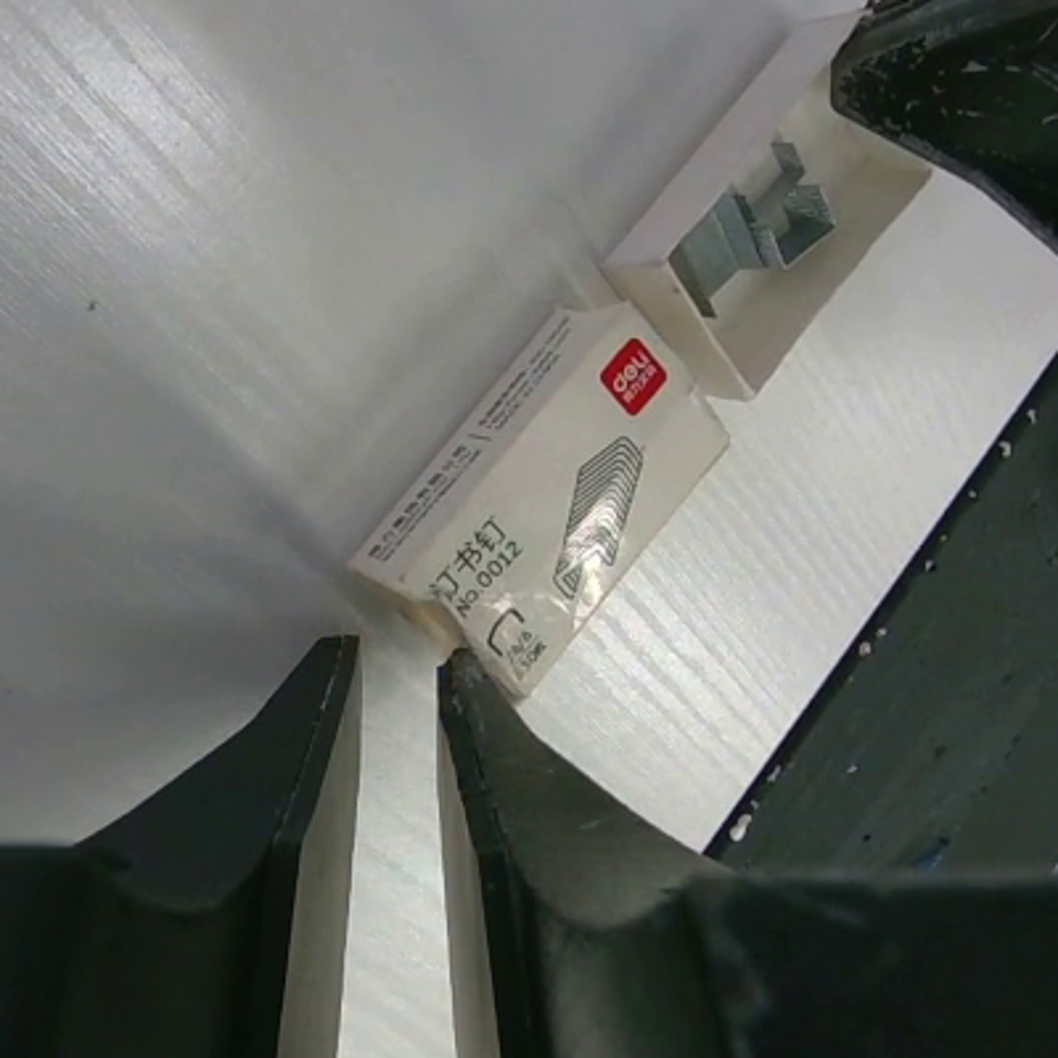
camera to the small printed box near (593, 435) distance pls
Measure in inches. No need to be exact.
6 inches.
Okay, and how long is the small printed box near (593, 435) in inches? No need to be exact.
2 inches.
Would the small printed box near (593, 435) make it through a 3 inches-wide passage?
Yes.
